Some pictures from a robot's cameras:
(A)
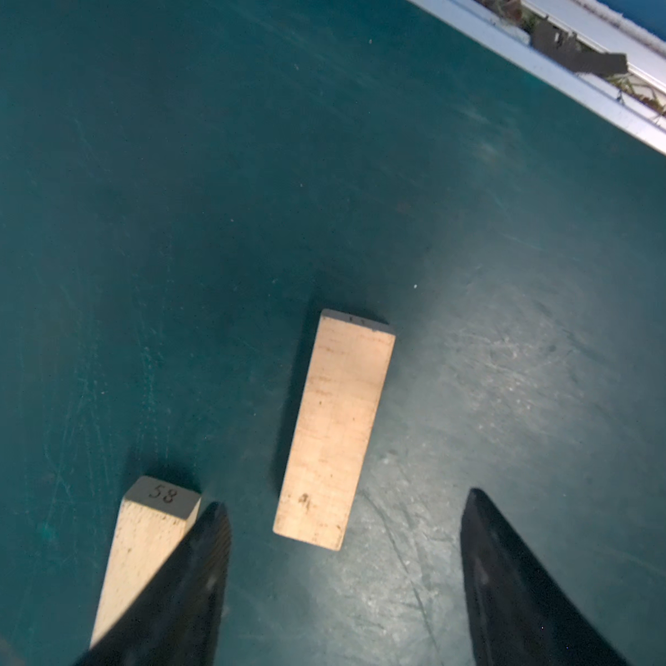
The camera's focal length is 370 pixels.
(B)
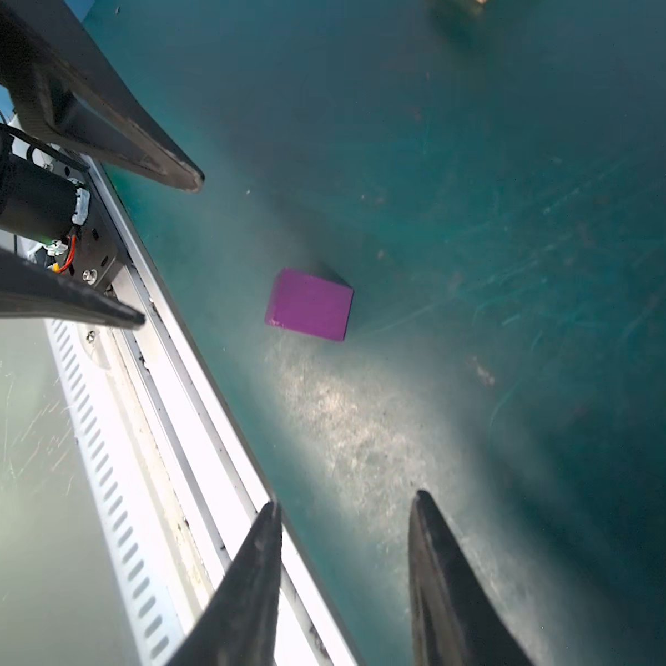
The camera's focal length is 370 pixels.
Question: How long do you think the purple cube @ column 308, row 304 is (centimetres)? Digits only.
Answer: 4.4

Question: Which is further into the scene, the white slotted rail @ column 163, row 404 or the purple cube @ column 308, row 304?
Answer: white slotted rail

